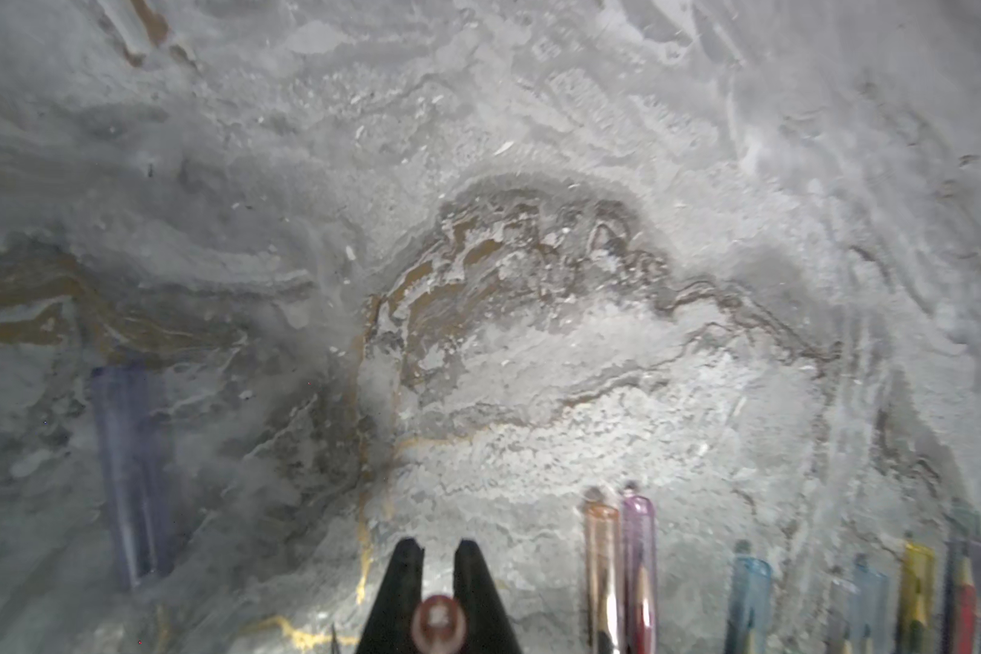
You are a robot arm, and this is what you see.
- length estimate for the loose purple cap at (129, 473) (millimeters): 47
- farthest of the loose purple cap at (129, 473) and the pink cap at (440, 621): loose purple cap
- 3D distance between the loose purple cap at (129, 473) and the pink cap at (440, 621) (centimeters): 7.7
